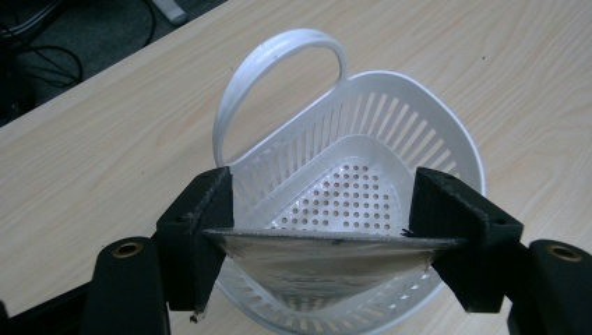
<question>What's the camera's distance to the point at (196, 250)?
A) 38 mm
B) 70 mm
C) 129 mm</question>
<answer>B</answer>
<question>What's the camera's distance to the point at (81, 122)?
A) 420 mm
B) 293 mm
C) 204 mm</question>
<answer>B</answer>
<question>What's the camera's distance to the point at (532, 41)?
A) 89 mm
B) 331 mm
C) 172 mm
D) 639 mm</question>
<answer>B</answer>
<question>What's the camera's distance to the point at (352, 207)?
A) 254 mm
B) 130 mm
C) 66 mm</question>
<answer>A</answer>
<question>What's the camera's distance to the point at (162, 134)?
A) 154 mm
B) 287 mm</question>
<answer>B</answer>
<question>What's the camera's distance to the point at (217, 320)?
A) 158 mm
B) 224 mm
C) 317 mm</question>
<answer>B</answer>
